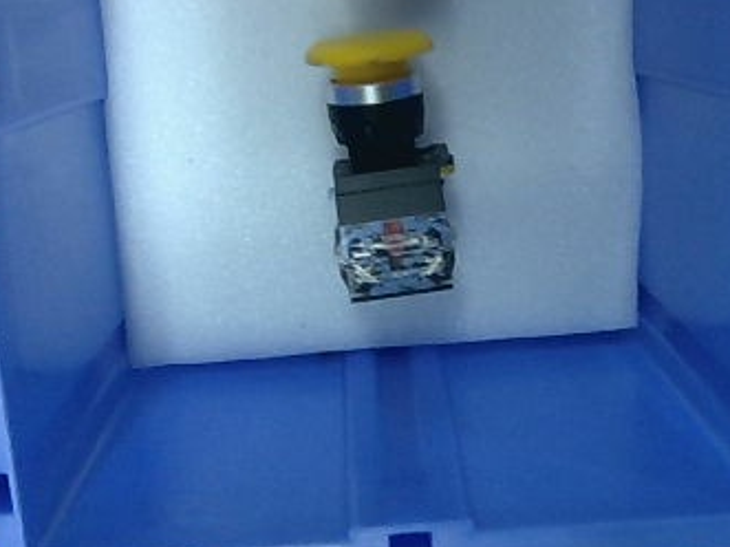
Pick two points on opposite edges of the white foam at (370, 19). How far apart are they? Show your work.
Physical size ≈ 16.7 cm
Edges: (106, 19), (629, 19)
Apparent size = 629 − 106 = 523 px
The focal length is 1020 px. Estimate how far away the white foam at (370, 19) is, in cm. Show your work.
Depth = focal length × physical size / apparent size = 1020 × 16.7 / 523 = 32.6 cm
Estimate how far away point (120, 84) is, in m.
0.33
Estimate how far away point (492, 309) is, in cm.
34.9
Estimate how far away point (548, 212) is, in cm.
34.6
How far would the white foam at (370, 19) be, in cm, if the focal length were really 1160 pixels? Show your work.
Depth = focal length × physical size / apparent size = 1160 × 16.7 / 523 = 37.0 cm
